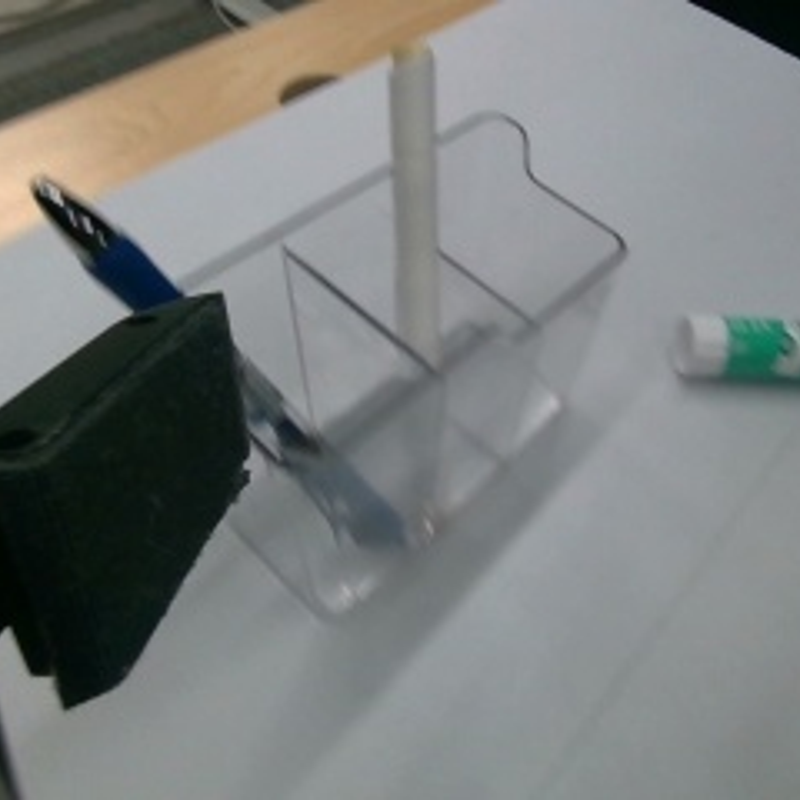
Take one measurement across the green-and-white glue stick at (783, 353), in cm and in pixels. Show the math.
Physical span ≈ 2.6 cm
Edge pixels: (782, 382), (786, 319)
Apparent span = √((786 - 782)² + (382 - 319)²) = 63 px
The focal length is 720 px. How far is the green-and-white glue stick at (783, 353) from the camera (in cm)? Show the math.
Depth = focal length · physical span / apparent span = 720 · 2.6 / 63 = 29.7 cm
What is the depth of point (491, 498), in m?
0.26
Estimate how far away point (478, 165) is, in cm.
23.3
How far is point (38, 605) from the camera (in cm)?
6.2
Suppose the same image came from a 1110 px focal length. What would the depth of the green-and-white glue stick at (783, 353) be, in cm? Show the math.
Depth = focal length · physical span / apparent span = 1110 · 2.6 / 63 = 45.8 cm
